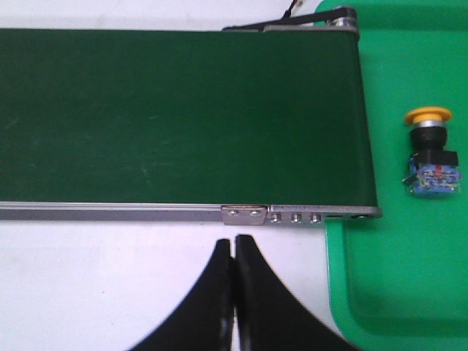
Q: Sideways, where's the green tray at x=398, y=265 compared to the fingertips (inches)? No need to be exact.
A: The lateral shift required before the jaws line up with the green tray at x=398, y=265 is 5 in right.
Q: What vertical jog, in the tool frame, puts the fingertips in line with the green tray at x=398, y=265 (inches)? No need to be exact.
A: The gripper's vertical error to the green tray at x=398, y=265, expressed in its own frame, is 4 in down.
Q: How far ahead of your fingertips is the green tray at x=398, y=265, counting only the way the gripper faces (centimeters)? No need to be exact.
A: Depth-wise, along the approach, the green tray at x=398, y=265 lies in front of the fingers by 16 cm.
